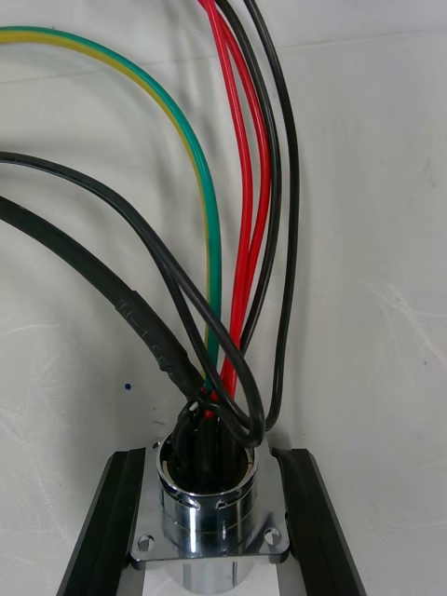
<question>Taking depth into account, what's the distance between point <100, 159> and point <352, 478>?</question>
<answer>The distance from point <100, 159> to point <352, 478> is 11 cm.</answer>
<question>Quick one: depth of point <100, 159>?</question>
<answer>The camera is separated from point <100, 159> by 9 cm.</answer>
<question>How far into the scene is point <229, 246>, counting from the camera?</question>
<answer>The camera is separated from point <229, 246> by 10 cm.</answer>
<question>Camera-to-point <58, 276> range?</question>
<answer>Looking through the camera, point <58, 276> is about 9 cm away.</answer>
